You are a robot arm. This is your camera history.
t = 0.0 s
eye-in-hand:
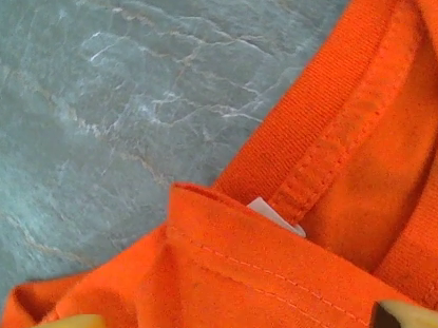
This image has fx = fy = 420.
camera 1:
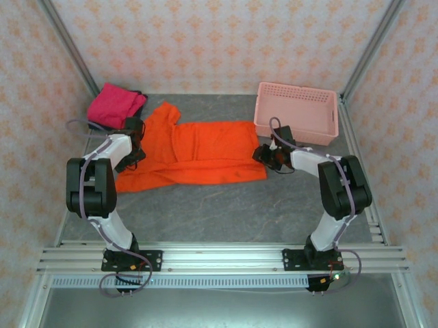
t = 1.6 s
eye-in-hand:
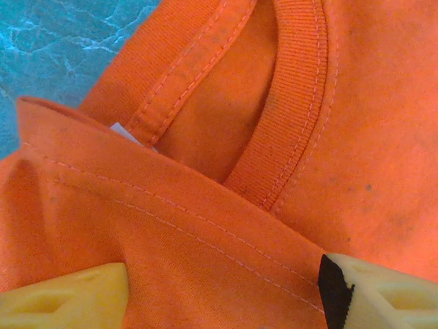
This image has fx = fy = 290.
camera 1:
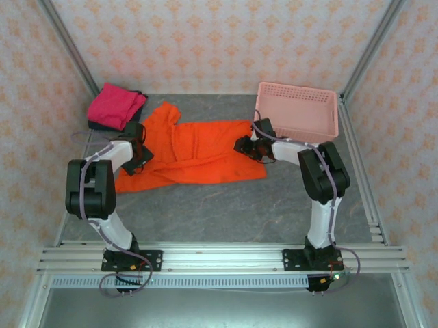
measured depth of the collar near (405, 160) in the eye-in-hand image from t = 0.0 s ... 124 mm
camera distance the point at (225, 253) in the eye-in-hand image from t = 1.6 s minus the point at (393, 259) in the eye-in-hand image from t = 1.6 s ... -30 mm
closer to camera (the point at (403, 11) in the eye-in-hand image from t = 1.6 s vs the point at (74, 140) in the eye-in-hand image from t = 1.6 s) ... The point at (74, 140) in the eye-in-hand image from t = 1.6 s
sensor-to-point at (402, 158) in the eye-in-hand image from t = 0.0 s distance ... 124 mm
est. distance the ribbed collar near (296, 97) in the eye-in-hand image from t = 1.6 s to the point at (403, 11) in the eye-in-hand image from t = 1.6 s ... 52 mm
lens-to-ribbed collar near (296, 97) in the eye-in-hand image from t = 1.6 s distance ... 102 mm
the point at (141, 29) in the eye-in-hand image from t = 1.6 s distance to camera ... 96 mm
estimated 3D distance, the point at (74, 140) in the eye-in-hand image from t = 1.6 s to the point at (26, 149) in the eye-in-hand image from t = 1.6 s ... 16 mm
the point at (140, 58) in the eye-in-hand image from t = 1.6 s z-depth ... 96 mm
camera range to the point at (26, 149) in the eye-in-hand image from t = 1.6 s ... 81 mm
